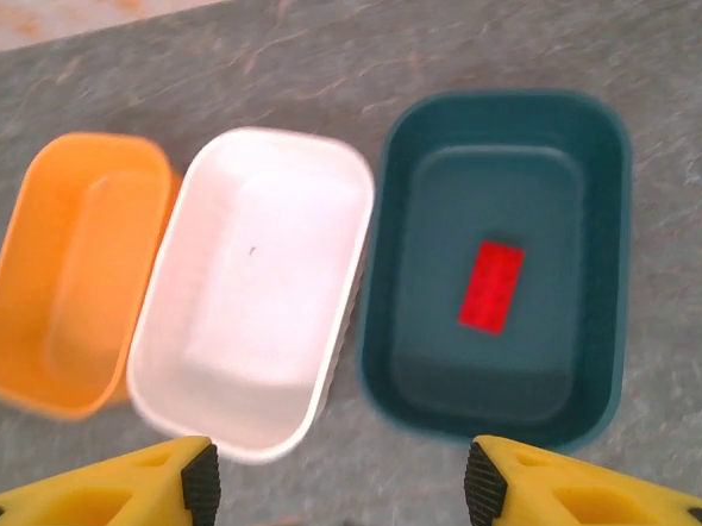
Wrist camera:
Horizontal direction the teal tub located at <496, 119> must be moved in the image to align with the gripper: left.
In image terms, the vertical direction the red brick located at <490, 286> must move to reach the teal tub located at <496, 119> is up.
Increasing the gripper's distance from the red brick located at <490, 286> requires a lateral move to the left.
